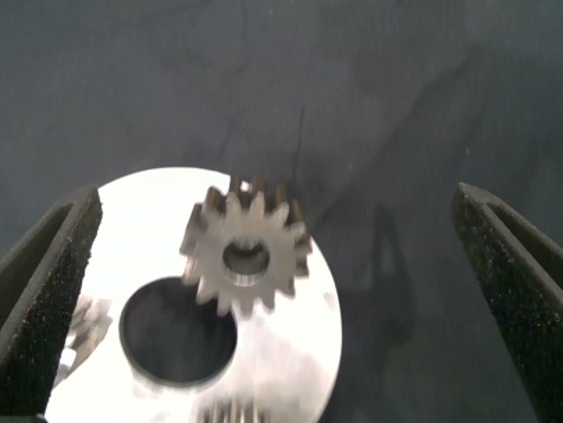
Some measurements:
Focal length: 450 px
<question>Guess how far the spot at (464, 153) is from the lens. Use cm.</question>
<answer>Somewhere near 20 cm.</answer>
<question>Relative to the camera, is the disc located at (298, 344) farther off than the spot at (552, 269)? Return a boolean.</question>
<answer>True</answer>
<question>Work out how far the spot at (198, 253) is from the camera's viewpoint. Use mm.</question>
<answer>The camera is 143 mm from the spot at (198, 253).</answer>
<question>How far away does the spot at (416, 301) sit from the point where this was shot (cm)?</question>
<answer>Roughly 20 cm.</answer>
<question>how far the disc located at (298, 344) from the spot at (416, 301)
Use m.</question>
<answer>Around 0.05 m, point to point.</answer>
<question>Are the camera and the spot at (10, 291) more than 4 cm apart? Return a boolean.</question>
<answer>True</answer>
